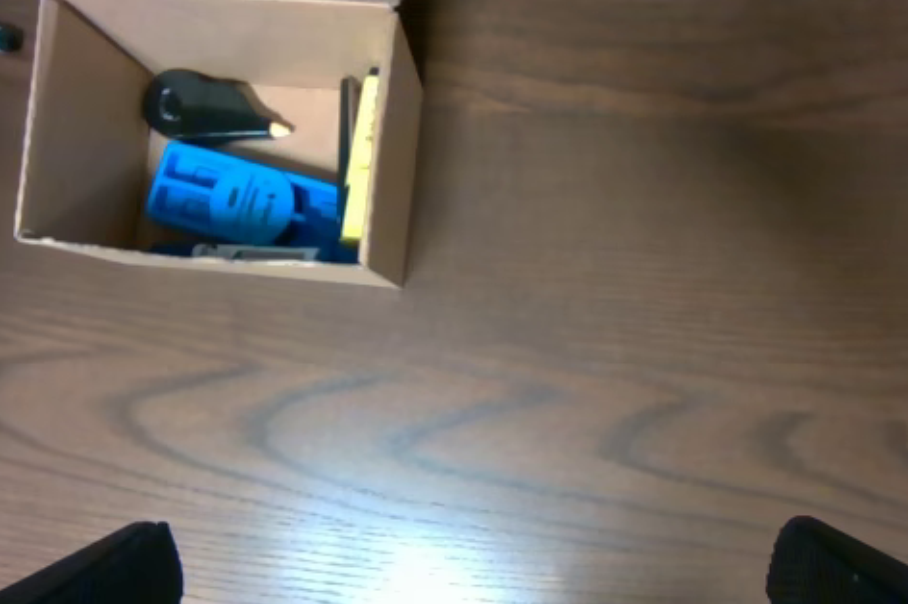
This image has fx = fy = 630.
Q1. To grab the box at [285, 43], do I steer left or right?
A1. left

Q2. How far forward must the end effector still travel before its fingertips come level with the box?
A2. 12.9 in

Q3. Would the jaws have to travel up or down in the wrist-cam image to be aimed directly at the box?
A3. up

